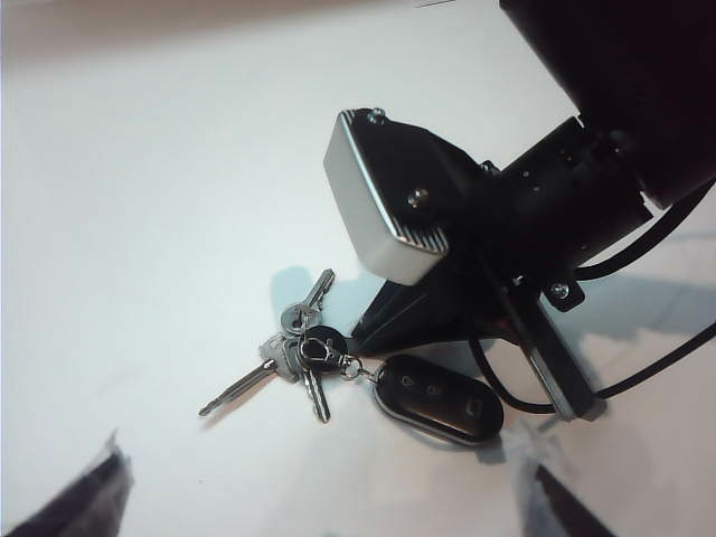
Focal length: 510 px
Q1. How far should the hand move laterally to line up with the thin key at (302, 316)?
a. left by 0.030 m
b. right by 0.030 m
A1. a

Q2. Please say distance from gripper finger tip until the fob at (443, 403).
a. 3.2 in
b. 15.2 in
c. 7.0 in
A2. c

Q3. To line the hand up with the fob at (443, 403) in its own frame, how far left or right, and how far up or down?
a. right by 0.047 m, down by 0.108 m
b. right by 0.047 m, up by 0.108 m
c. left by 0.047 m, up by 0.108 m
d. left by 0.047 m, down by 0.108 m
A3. a

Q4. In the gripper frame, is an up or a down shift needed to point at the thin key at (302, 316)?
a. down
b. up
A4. a

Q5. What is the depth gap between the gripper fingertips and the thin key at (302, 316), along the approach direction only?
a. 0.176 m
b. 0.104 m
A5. a

